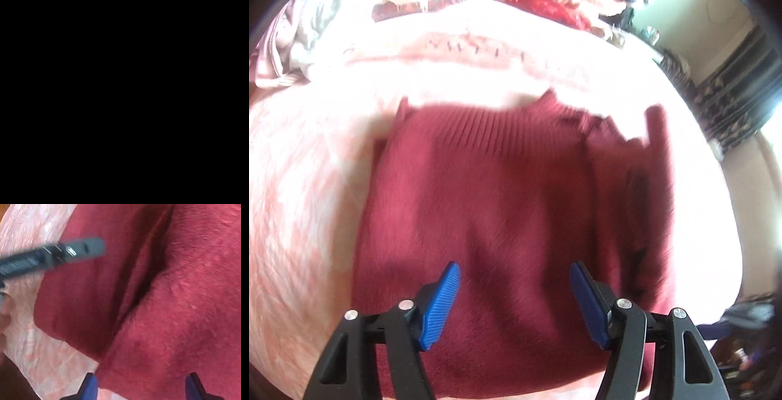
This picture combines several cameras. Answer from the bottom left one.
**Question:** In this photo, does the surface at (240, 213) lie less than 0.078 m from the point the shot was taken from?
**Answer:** no

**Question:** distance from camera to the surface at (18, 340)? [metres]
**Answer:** Around 0.389 m.

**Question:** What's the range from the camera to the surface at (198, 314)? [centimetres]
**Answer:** Depth: 15.4 cm.

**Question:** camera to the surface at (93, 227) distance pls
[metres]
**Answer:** Its depth is about 0.291 m.

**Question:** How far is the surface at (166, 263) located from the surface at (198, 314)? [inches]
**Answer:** It comes to 1.9 in.

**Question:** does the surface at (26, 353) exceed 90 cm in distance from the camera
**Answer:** no

